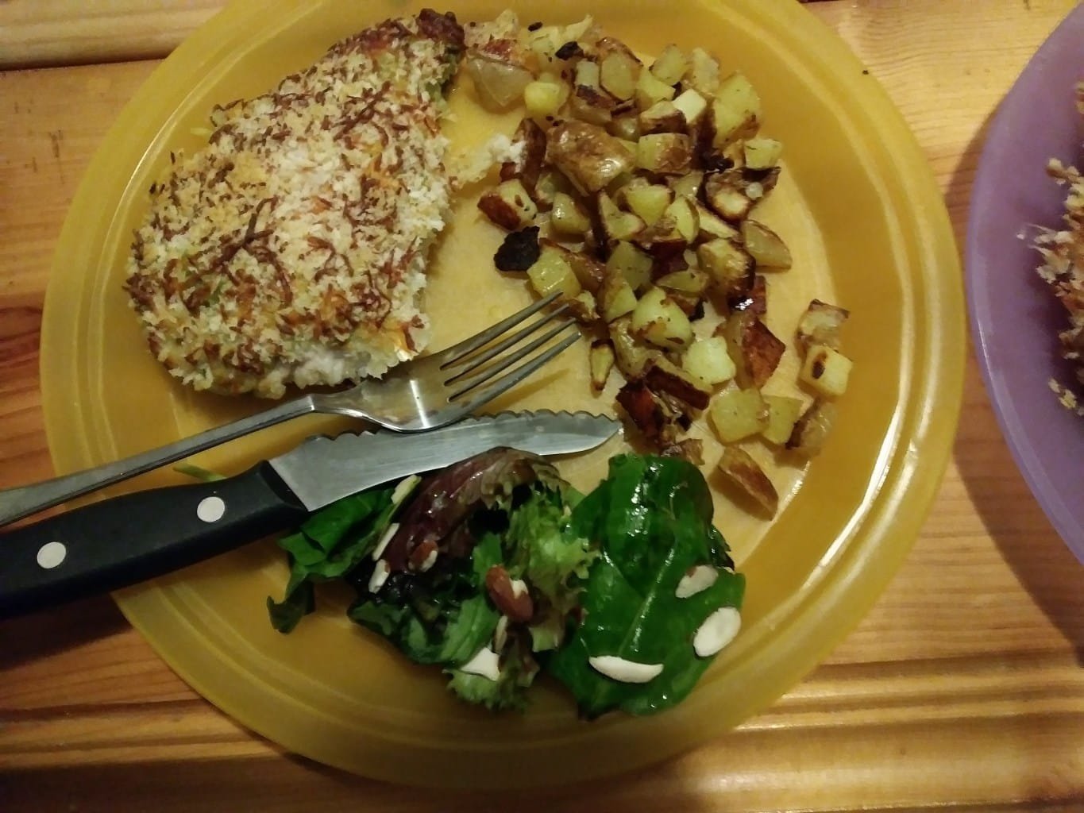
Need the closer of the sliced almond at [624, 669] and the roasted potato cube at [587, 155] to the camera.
The nearer one is the sliced almond.
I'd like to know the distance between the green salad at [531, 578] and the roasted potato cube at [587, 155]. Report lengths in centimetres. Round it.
Somewhere around 13 cm.
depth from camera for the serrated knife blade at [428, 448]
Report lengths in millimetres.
Depth: 299 mm.
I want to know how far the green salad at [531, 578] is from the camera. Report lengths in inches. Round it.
It's 11 in away.
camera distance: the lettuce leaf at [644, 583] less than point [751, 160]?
yes
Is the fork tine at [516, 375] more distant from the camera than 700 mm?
no
